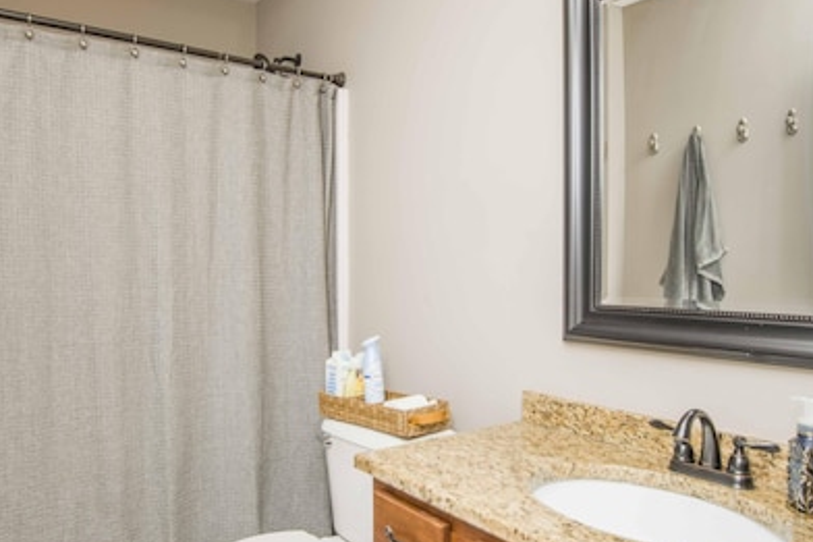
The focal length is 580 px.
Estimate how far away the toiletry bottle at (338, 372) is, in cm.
203.1
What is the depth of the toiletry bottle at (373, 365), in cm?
189.5
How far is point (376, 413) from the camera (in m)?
1.723
